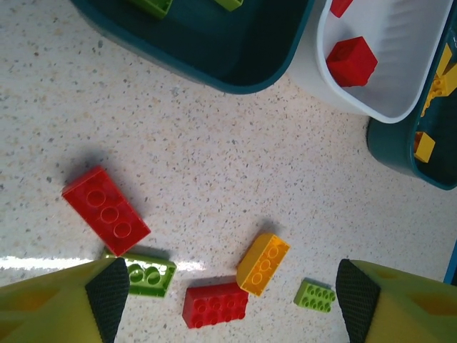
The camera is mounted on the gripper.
<question>To crop this photo so the orange brick seen at x=262, y=263 is cut out but the long red brick seen at x=106, y=209 stays in, which side should be trimmed: right or left?</question>
<answer>right</answer>
<question>Suppose a depth sensor read the small green brick seen at x=313, y=295 as exactly as far away as the long red brick seen at x=106, y=209, and the reading for the long red brick seen at x=106, y=209 was accurate. Was the reading for the small green brick seen at x=313, y=295 too low or too high?</question>
<answer>too low</answer>
<question>If a scanner read the photo column by column starting from the left, which would it reach first: the small green brick seen at x=313, y=295 or the long red brick seen at x=106, y=209?</question>
<answer>the long red brick</answer>
<question>Which half of a non-mirrored copy of this photo contains the small green brick seen at x=313, y=295, left or right?</question>
<answer>right</answer>
<question>If you read the image row by row starting at the top edge, which of the long red brick seen at x=106, y=209 or the orange brick seen at x=262, y=263 comes up first?</question>
<answer>the long red brick</answer>
